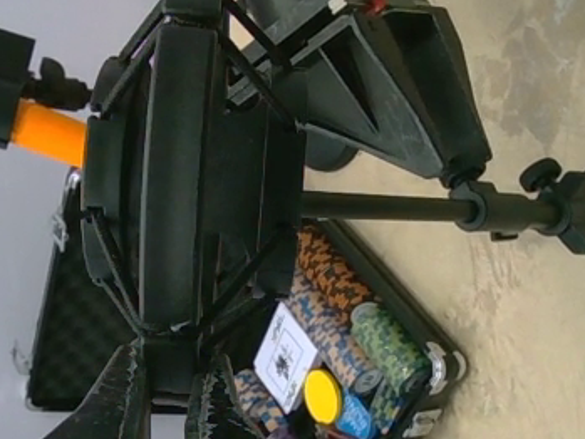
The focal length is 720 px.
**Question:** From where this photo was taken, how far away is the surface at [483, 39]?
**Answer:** 54.6 cm.

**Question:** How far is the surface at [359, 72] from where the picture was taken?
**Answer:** 33.7 cm.

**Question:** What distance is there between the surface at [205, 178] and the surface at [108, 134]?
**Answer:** 3.3 cm.

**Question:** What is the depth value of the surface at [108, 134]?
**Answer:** 13.8 cm.

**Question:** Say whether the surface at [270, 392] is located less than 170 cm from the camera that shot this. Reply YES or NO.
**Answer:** YES.

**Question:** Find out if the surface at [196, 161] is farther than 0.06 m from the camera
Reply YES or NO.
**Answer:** YES.

